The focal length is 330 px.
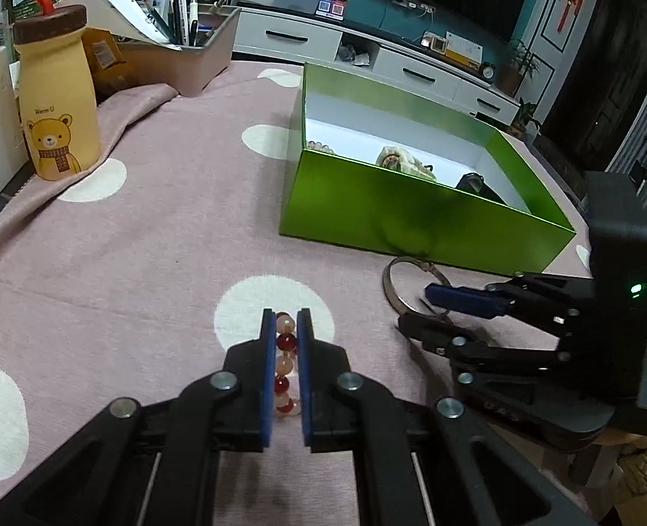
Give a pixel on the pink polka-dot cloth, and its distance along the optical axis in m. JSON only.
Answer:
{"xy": [115, 270], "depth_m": 0.172}

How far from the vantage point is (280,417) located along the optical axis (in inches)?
6.01

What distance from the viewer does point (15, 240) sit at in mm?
150

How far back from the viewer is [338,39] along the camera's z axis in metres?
1.492

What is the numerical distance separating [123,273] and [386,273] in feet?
0.588

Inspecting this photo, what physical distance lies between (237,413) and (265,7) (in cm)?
187.4

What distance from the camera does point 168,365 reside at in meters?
0.151

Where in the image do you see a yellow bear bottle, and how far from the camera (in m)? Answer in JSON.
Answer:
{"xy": [55, 101], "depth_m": 0.152}

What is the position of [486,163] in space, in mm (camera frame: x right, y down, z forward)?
(230, -131, 395)

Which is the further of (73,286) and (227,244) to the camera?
(227,244)

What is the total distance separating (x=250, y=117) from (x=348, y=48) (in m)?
1.685

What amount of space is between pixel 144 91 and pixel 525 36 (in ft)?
8.934

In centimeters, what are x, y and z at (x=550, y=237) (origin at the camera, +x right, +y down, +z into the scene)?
(21.0, -1.8, 24.5)

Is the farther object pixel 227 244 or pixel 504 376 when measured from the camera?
pixel 227 244

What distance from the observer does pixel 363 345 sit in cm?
19.8

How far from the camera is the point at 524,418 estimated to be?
110 mm

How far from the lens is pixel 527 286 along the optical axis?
187 mm

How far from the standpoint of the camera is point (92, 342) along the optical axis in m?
0.141

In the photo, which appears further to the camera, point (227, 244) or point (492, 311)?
point (227, 244)
